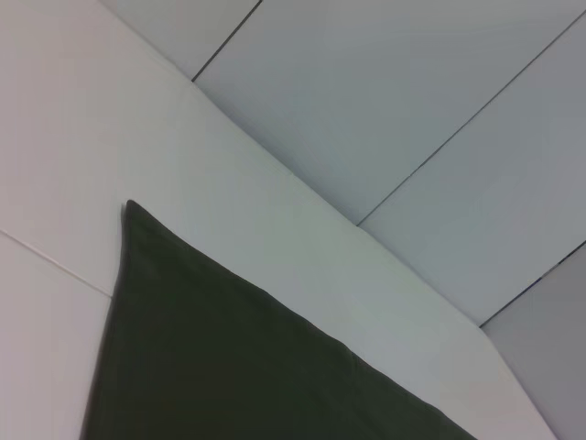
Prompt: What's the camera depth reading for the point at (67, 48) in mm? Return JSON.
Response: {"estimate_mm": 571}

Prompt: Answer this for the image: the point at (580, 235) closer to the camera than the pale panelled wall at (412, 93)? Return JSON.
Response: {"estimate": false}

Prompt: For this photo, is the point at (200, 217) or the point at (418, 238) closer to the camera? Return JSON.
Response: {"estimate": "point at (200, 217)"}

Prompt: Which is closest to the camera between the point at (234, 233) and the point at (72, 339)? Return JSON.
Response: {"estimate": "point at (72, 339)"}

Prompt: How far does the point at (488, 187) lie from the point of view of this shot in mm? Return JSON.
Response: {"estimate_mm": 1030}

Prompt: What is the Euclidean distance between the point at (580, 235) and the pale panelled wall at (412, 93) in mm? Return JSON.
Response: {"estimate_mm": 471}

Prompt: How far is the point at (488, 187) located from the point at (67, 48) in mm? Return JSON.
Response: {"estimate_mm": 757}

